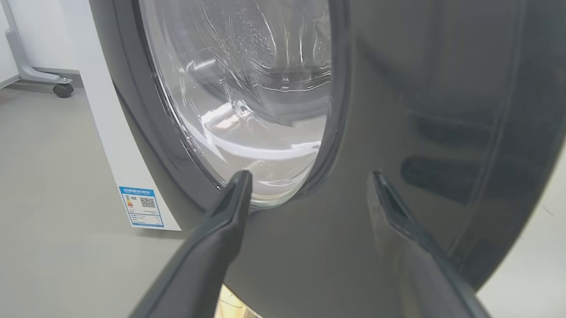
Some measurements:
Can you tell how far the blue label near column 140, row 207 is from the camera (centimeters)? 59.2 cm
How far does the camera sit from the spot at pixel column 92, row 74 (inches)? 16.9 in
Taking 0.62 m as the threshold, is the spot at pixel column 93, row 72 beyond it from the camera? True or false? False
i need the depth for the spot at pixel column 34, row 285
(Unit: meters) 0.559 m
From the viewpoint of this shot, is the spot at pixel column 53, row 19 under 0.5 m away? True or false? False
